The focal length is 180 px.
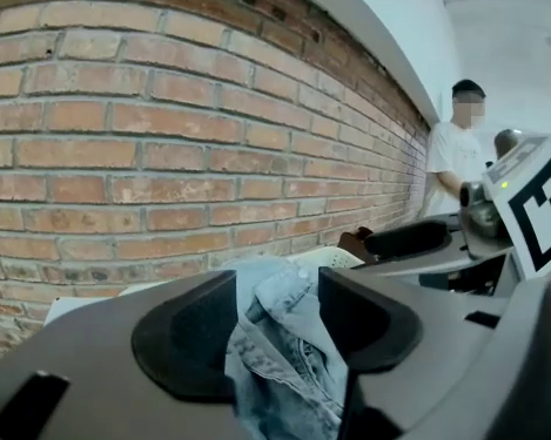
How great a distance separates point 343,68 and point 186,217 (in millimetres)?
568

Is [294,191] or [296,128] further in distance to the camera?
[294,191]

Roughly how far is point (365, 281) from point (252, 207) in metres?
0.346

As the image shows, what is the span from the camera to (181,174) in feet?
0.945

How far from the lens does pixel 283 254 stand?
523 millimetres

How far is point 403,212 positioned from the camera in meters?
1.106

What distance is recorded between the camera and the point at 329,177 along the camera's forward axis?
0.507 m

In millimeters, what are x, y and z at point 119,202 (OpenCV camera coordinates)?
(-268, -20, 246)

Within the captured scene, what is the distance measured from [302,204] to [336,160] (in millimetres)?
177

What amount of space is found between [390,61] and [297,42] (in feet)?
1.156

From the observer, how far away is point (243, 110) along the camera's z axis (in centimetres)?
29.7

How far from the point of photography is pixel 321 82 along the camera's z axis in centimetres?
35.7

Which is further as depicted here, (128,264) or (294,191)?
(294,191)

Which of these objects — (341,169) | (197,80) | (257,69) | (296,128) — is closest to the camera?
(197,80)

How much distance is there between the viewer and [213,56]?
22.0 centimetres

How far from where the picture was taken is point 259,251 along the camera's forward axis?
1.526 feet

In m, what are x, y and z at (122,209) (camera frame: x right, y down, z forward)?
(-0.266, -0.008, 0.254)

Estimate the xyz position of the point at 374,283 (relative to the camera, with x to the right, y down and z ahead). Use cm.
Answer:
(4.0, 2.7, 6.7)

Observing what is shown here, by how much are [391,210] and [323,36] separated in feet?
3.109

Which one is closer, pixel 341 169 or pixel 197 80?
pixel 197 80

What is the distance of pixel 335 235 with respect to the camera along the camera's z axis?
647 millimetres

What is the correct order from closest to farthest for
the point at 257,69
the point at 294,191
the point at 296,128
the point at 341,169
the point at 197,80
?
the point at 197,80 < the point at 257,69 < the point at 296,128 < the point at 294,191 < the point at 341,169

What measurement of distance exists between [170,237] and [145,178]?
12.4 centimetres
